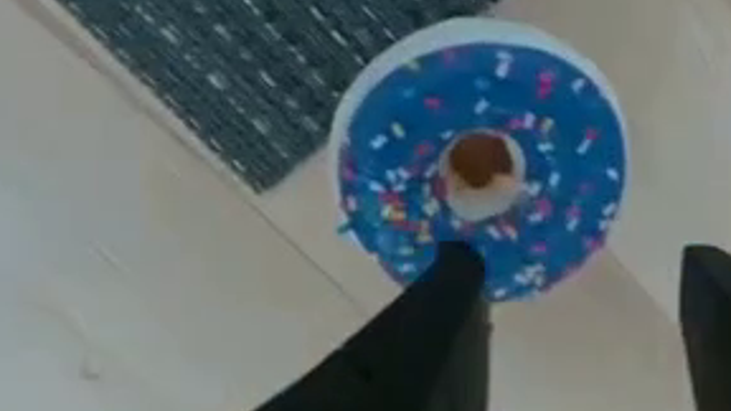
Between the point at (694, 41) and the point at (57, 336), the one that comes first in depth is the point at (694, 41).
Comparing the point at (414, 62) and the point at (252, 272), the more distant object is the point at (252, 272).
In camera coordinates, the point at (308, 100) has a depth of 14.4 cm.
